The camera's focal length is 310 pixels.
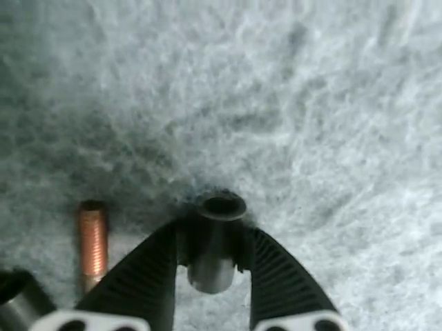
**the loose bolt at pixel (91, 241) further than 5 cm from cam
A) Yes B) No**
A

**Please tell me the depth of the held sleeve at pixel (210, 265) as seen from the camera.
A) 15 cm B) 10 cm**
B

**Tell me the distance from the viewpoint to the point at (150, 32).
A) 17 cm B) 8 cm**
B

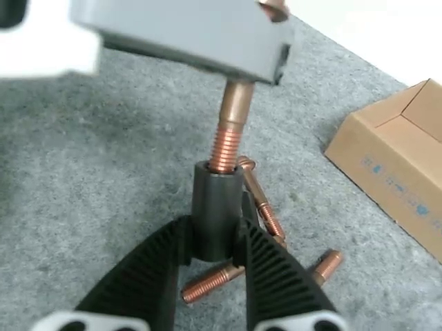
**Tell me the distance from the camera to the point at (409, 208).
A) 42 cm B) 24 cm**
B

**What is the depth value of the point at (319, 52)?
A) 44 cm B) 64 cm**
A

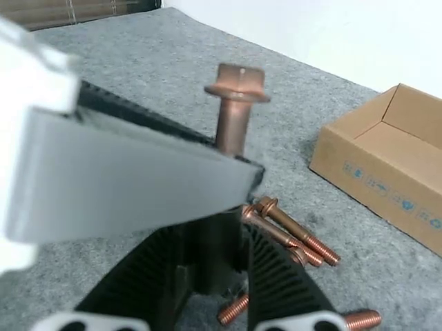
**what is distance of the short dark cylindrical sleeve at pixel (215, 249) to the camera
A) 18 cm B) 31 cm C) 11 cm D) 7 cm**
C

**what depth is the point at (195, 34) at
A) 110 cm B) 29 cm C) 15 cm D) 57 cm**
D

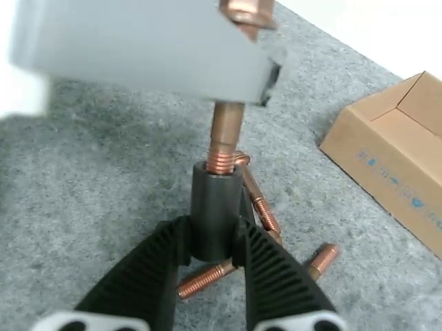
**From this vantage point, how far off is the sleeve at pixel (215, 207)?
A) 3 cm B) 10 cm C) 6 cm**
B

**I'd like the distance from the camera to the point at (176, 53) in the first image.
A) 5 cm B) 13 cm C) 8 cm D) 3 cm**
C

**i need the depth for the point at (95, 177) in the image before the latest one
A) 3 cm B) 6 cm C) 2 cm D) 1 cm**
B

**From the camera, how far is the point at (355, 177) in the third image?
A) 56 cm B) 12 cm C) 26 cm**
C

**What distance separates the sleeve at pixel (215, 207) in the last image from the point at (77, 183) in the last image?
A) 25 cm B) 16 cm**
B

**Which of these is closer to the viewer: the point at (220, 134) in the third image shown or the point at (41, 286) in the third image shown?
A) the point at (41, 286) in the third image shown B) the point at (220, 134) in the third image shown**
B

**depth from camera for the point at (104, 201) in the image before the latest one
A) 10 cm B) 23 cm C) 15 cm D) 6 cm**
D

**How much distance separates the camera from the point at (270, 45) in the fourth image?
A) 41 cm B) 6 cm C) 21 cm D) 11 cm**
A

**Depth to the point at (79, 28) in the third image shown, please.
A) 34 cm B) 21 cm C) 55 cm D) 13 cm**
C

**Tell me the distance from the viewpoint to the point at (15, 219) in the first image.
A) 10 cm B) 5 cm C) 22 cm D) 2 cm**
A

